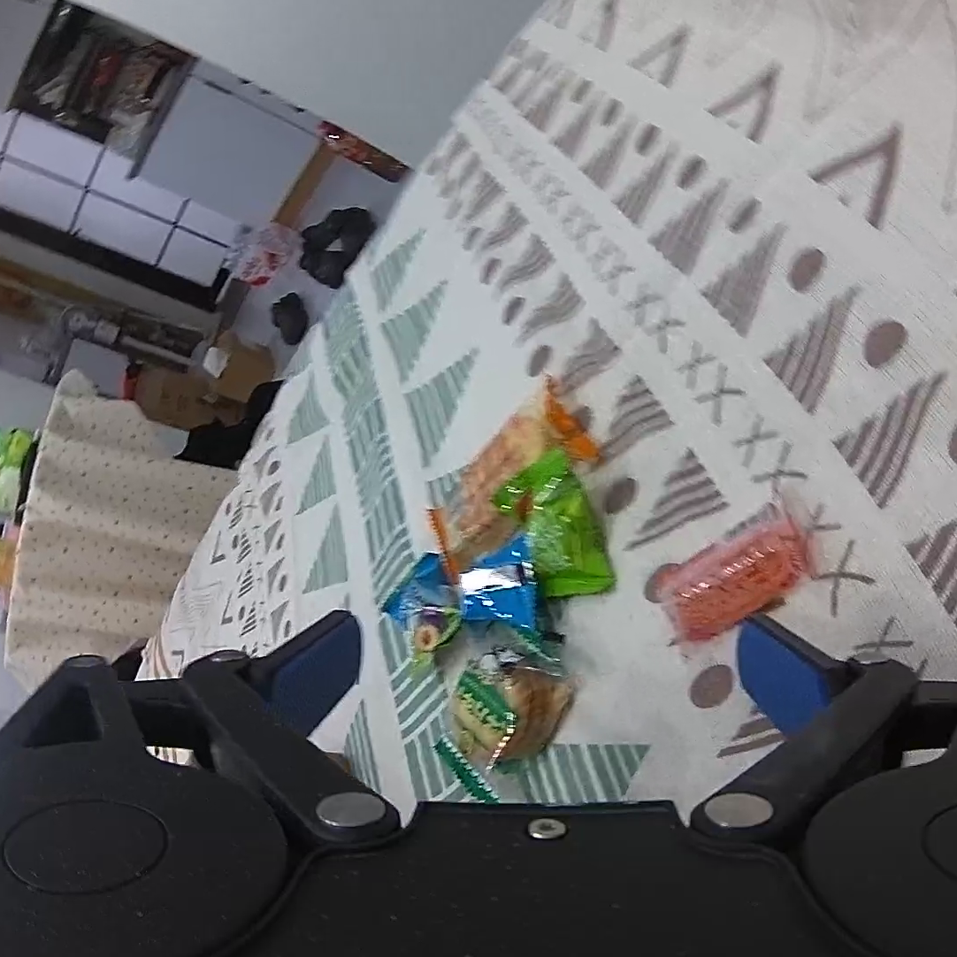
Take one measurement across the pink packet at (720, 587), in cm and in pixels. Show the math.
True span ≈ 5.4 cm
Edges: (668, 615), (812, 539)
Apparent span = √((812 - 668)² + (615 - 539)²) = 163 px
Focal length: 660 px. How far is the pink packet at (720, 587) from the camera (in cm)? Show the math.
Distance = focal length × true span / apparent span = 660 × 5.4 / 163 = 21.9 cm
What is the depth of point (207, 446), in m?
1.48
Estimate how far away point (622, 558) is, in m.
0.26
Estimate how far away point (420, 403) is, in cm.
41.1
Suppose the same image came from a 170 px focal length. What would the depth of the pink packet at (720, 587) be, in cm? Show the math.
Distance = focal length × true span / apparent span = 170 × 5.4 / 163 = 5.6 cm
